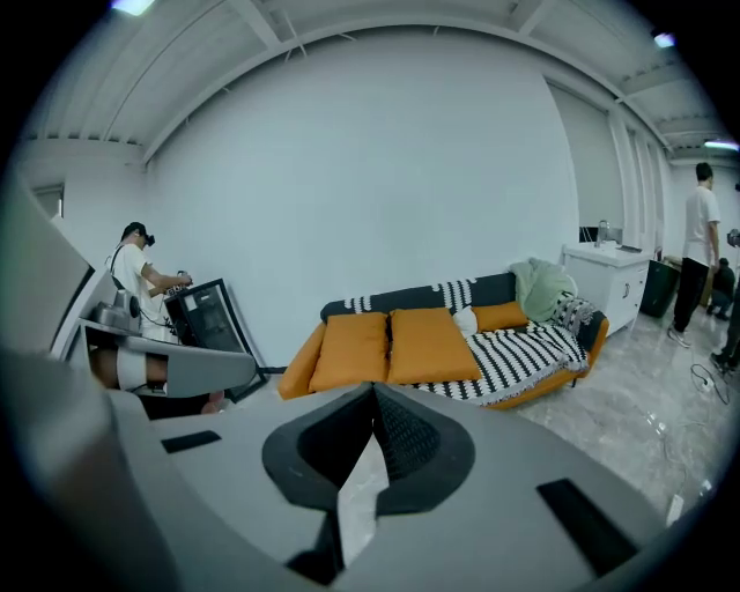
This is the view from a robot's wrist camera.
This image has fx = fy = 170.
the surface at (398, 265) ↔ the orange pillows at pixel (428, 343) distance: 553 mm
viewer distance to the surface at (236, 356): 125 mm
less depth (the surface at (326, 271) vs the orange pillows at pixel (428, 343)): The orange pillows at pixel (428, 343)
